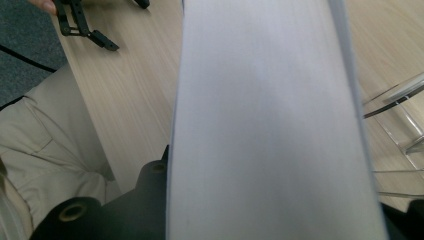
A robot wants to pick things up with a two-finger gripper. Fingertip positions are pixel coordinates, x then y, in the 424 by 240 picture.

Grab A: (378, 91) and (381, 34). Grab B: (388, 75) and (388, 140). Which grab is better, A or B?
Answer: B

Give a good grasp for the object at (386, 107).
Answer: [[375, 94], [394, 119]]

